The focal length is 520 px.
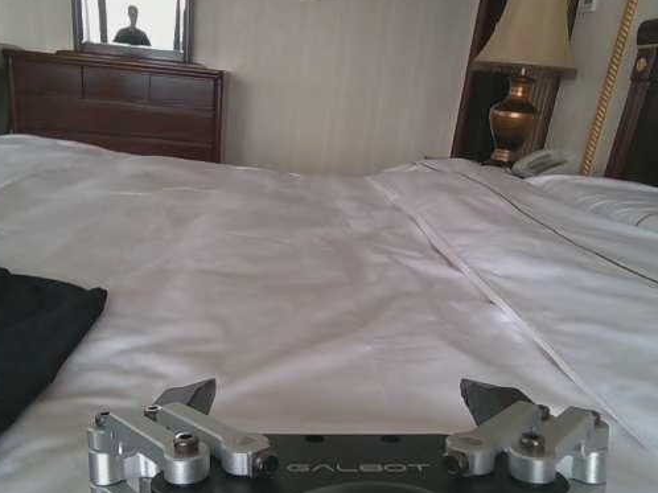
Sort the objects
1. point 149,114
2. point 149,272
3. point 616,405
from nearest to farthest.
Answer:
1. point 616,405
2. point 149,272
3. point 149,114

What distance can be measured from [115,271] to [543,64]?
6.621ft

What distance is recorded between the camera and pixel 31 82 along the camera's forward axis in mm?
2806

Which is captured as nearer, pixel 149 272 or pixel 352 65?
pixel 149 272

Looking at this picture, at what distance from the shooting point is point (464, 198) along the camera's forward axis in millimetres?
1093

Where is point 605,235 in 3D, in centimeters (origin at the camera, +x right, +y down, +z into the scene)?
(46.6, -1.7, 87.9)

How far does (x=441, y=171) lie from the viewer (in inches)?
56.54

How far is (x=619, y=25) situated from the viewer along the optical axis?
2.046 m

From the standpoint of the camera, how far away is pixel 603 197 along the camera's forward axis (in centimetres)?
142.7

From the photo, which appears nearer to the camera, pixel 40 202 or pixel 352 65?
pixel 40 202

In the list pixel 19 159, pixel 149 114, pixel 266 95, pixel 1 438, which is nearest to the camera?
pixel 1 438

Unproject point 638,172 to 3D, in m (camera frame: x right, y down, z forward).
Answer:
(1.077, -0.256, 1.826)

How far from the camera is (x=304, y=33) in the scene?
336.5cm

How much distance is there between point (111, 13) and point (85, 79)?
23.14 inches

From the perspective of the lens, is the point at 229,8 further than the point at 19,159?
Yes

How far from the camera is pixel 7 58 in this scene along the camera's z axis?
9.046 ft

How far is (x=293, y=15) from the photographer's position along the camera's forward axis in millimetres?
3325

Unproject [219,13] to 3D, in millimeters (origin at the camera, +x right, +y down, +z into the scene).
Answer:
(-682, -1453, 3270)

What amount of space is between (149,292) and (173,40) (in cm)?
302.7

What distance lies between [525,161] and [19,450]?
2066 mm

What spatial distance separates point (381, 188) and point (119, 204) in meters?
0.734

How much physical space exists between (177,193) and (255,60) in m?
2.523

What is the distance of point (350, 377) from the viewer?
51.5cm
